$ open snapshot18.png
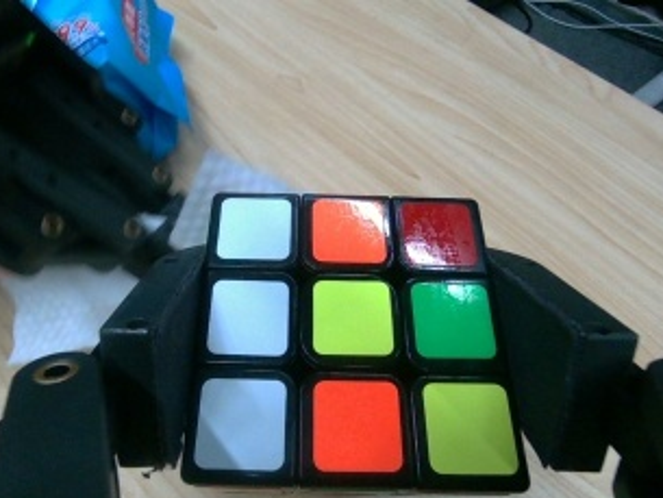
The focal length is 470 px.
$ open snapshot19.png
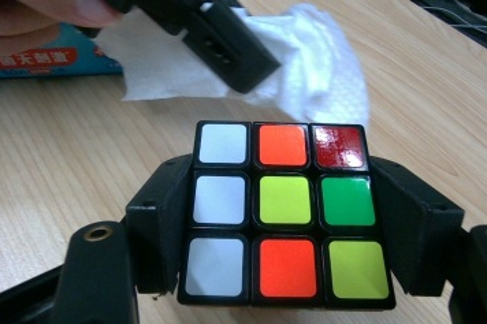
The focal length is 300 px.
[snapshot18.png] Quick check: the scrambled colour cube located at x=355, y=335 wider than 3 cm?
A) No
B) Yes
B
